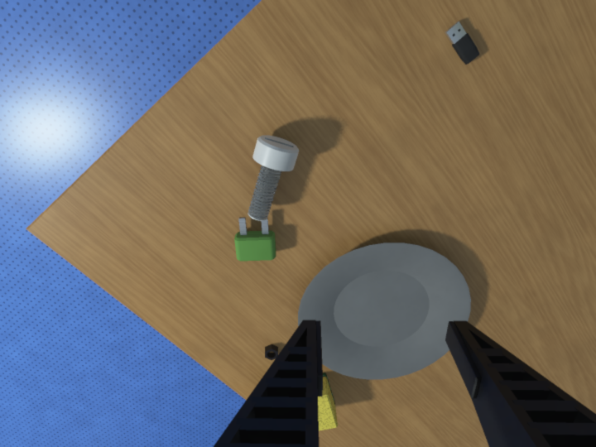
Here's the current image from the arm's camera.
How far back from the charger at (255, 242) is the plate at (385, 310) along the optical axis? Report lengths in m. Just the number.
0.059
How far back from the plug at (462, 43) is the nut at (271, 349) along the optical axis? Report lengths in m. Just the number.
0.144
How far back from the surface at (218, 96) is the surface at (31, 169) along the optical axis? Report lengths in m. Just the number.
0.690
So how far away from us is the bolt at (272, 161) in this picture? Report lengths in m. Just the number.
0.332
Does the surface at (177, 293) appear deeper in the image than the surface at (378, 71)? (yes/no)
yes
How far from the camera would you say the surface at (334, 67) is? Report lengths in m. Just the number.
0.335
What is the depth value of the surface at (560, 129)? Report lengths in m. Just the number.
0.362
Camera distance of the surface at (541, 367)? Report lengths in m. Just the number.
0.498
